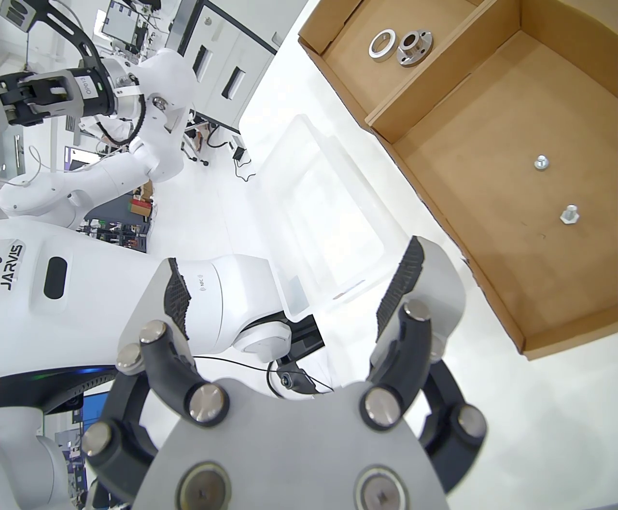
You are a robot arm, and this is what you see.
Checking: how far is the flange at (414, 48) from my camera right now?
0.323 m.
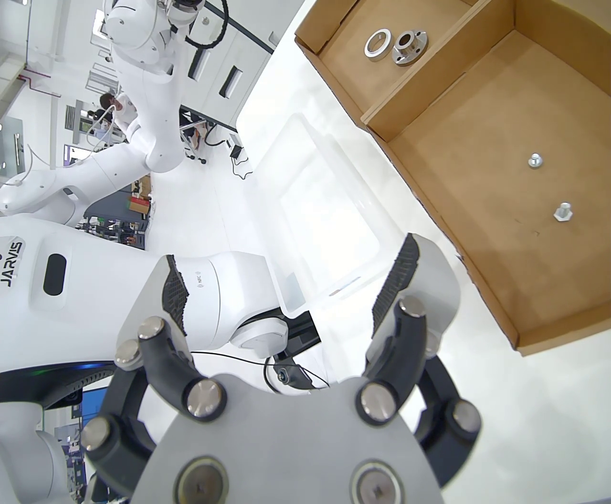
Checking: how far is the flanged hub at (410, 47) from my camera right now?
0.323 m.
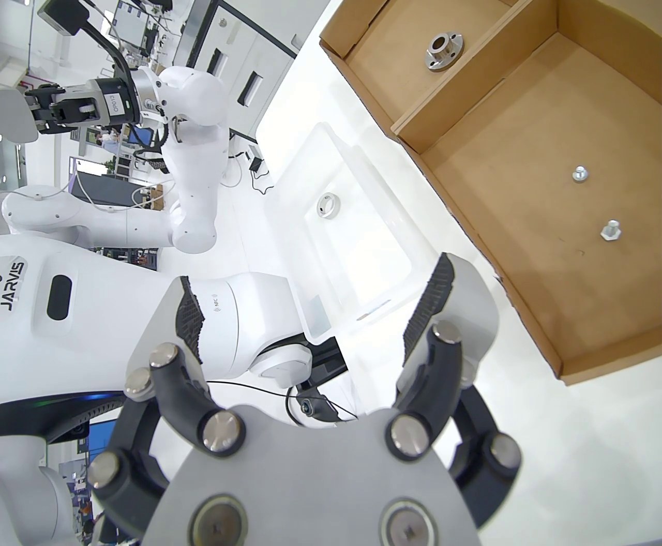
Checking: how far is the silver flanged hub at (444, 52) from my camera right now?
0.326 m.
